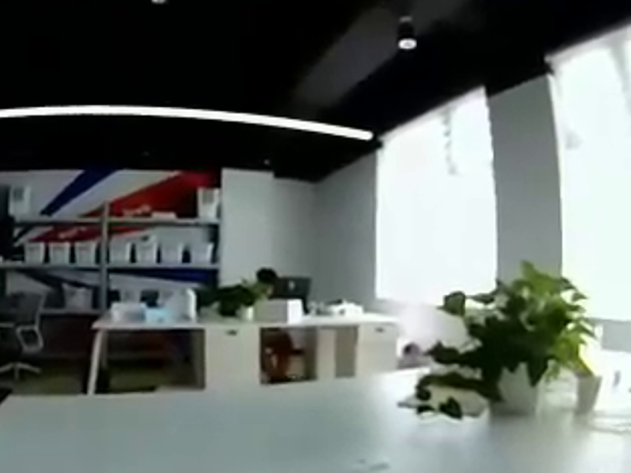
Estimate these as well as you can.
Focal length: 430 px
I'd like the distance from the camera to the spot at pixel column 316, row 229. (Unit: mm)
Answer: 5441 mm
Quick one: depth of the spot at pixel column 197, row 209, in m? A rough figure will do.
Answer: 4.86 m
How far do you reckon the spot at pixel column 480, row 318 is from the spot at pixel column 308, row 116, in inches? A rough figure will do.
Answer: 166 in
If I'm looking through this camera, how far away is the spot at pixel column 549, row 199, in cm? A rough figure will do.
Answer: 278 cm
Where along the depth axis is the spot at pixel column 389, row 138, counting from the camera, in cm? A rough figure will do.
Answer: 462 cm
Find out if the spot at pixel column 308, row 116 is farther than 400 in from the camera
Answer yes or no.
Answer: no
